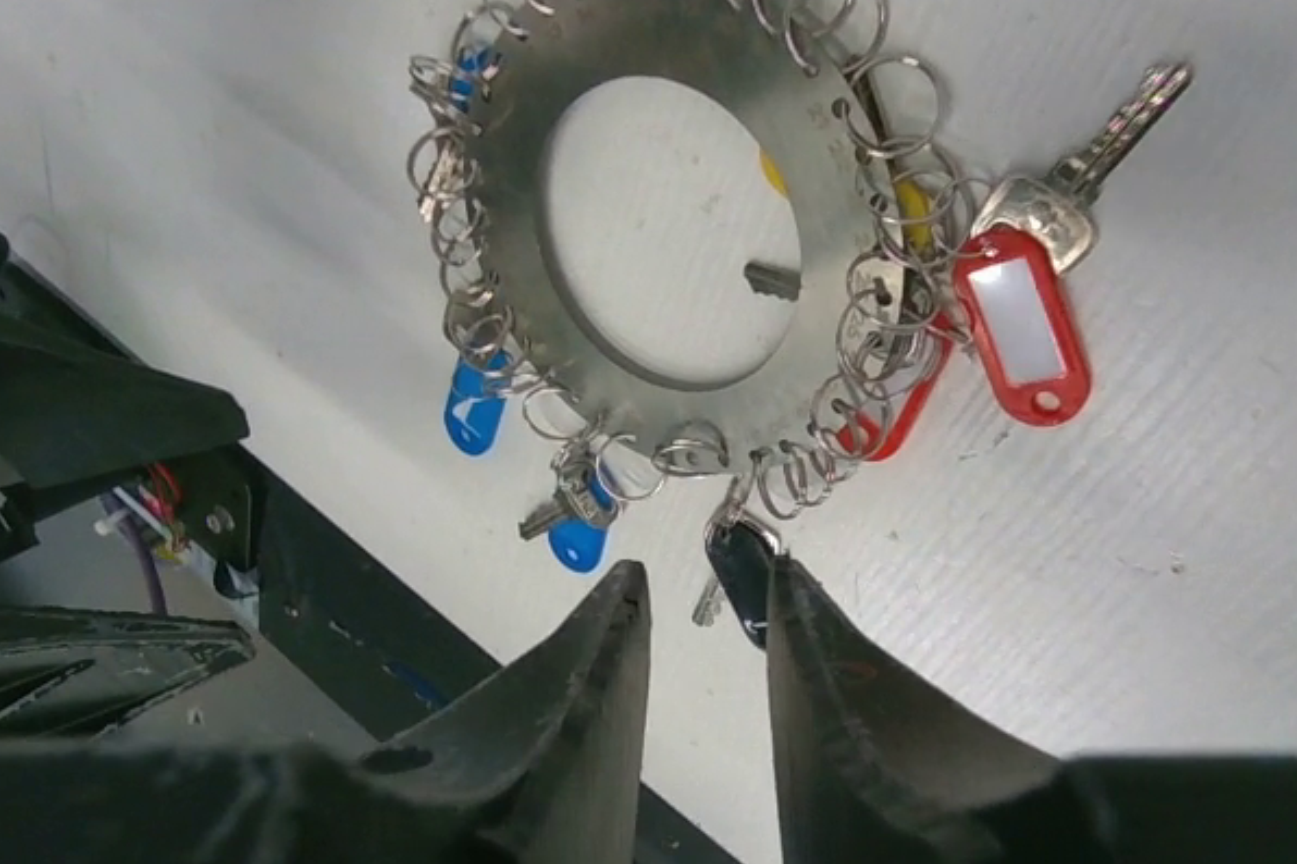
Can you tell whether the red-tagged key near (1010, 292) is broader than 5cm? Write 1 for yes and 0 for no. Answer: 0
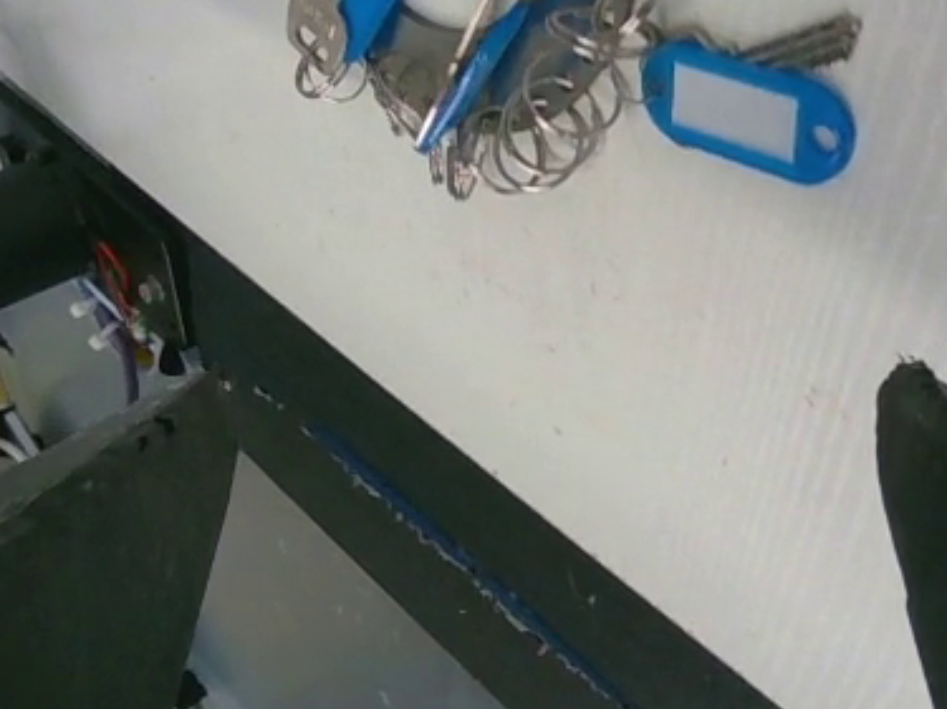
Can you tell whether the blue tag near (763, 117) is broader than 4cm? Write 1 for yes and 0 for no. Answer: 0
